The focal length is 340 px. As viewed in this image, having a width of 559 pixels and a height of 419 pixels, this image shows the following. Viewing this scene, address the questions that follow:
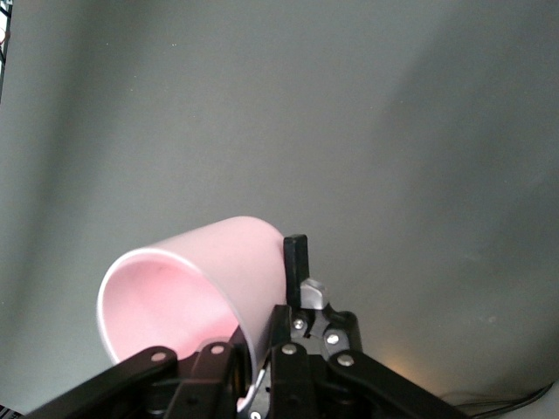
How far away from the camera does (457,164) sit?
523 millimetres

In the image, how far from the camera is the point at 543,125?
1.593 ft

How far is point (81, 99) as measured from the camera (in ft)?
1.812

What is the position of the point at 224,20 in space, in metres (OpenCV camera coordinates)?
(-0.083, -0.273, 0.482)

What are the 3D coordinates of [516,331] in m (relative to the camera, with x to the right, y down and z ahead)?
(0.437, 0.224, 0.623)

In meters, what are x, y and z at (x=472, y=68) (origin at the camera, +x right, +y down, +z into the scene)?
(0.267, -0.199, 0.468)

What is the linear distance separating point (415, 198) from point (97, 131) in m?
0.546

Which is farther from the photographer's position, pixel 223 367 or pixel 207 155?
pixel 207 155

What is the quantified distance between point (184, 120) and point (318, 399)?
514 millimetres

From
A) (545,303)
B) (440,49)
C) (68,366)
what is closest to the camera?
(440,49)

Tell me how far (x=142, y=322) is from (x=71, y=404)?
0.230 feet

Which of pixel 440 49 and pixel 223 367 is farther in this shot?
pixel 440 49

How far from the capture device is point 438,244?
0.575 meters

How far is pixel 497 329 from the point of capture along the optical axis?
2.054ft

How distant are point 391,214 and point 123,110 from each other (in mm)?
476

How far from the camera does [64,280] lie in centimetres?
71.3

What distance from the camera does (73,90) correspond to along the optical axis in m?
0.548

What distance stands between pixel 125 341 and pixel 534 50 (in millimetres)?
578

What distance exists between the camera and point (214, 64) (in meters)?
0.507

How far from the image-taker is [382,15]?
0.456 m

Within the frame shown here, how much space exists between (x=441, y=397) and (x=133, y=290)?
0.774 meters

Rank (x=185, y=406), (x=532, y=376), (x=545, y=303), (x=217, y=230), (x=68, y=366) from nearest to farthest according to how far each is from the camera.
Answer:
1. (x=185, y=406)
2. (x=217, y=230)
3. (x=545, y=303)
4. (x=532, y=376)
5. (x=68, y=366)

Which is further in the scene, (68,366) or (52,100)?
(68,366)
